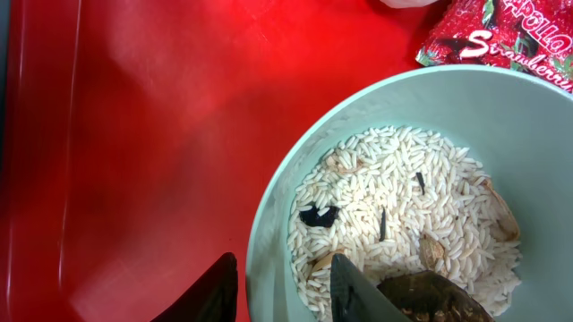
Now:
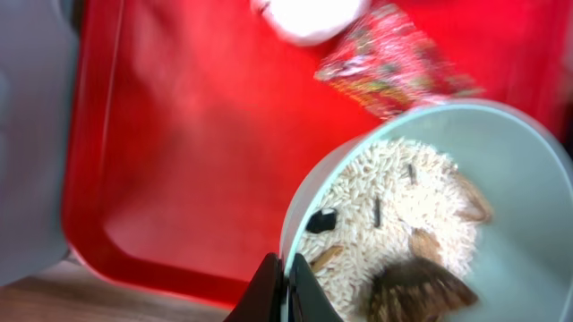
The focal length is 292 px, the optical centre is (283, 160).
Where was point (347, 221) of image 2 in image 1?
moved
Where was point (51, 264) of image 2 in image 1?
out of view
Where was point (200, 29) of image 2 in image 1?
out of view
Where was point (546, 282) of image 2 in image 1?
out of view
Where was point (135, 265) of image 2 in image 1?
out of view
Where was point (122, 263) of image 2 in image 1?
out of view
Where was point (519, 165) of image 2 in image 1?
out of view
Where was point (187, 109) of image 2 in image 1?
[197, 120]
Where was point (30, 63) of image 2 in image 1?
out of view
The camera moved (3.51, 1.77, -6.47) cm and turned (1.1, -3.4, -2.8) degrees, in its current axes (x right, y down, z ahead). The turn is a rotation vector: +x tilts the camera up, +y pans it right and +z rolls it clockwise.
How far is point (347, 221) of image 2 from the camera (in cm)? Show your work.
In image 1: it moved, so can't triangulate
Depth by eye ≈ 12.0 cm
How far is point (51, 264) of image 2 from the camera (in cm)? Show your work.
In image 1: out of view, so can't triangulate
Depth by eye ≈ 20.3 cm
